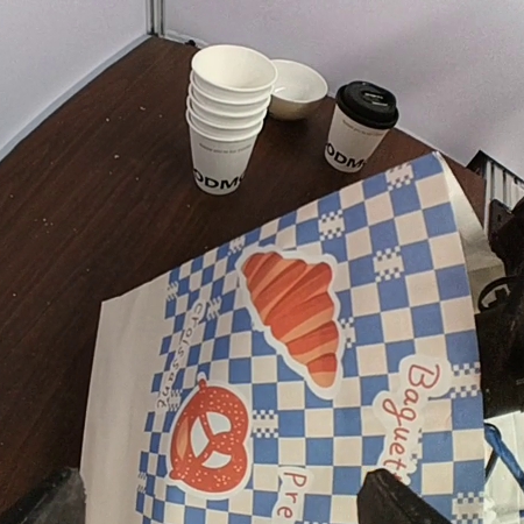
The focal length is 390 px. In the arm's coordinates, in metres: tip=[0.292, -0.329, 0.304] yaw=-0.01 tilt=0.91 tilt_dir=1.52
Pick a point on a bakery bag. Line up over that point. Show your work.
Bakery bag: at (302, 386)
Spot straight below the gripper: (203, 483)
Offset right in the picture ≈ 0.045 m
Offset up in the picture ≈ 0.049 m
Picture right, in the arm's axes = (cos(yaw), sin(yaw)) = (cos(-0.01), sin(-0.01)) = (1.000, -0.010)
Picture up, in the arm's axes = (-sin(yaw), cos(yaw)) = (0.010, 1.000)
Move = offset right × picture right + offset up × picture up = 0.045 × (1.000, -0.010) + 0.049 × (0.010, 1.000) = (0.045, 0.049) m
Target = tip + move = (0.292, -0.329) + (0.045, 0.049) = (0.337, -0.280) m
Length of the move = √(0.045² + 0.049²) = 0.067 m
Lined up before moving (within 0.02 m)? 0.067 ≥ 0.02, so no
